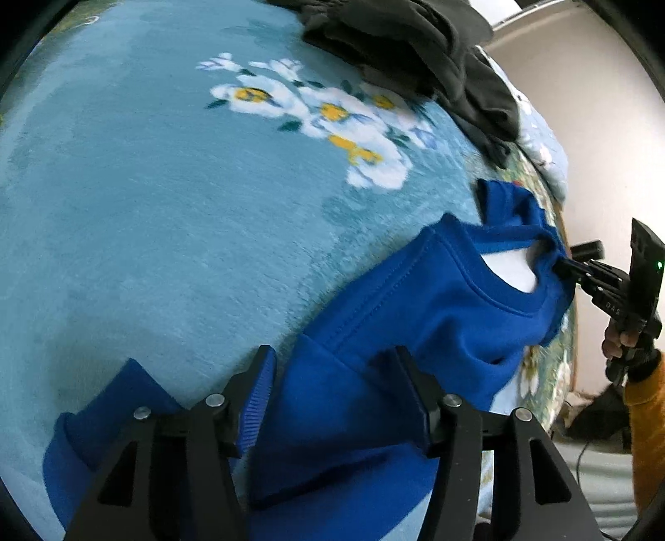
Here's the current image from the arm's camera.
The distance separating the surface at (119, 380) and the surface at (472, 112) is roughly 464 mm.
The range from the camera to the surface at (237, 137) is 127 mm.
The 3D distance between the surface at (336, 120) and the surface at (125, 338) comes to 197 mm.
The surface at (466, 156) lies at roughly 273 mm from the camera.
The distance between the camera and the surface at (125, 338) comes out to 87 mm.
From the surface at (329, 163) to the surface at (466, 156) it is 233 mm.
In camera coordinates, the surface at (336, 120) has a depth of 167 mm.
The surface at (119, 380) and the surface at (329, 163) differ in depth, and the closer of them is the surface at (119, 380).
